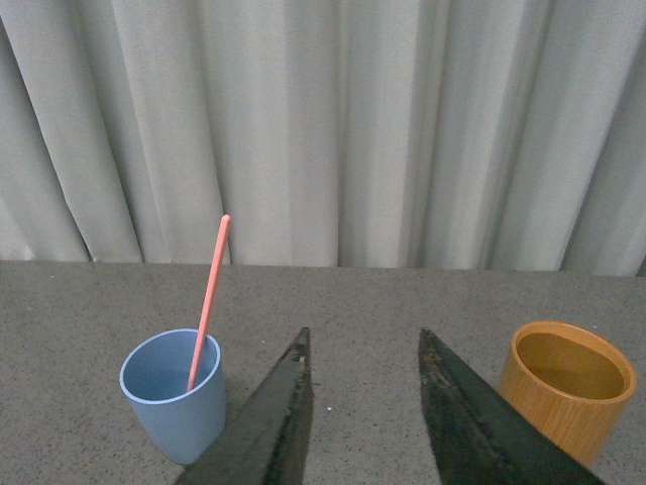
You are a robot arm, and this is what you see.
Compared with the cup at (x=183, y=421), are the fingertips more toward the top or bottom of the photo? top
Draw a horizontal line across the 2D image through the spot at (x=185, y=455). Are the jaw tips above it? yes
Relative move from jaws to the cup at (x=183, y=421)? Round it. 12 cm to the left, 20 cm down, 12 cm forward
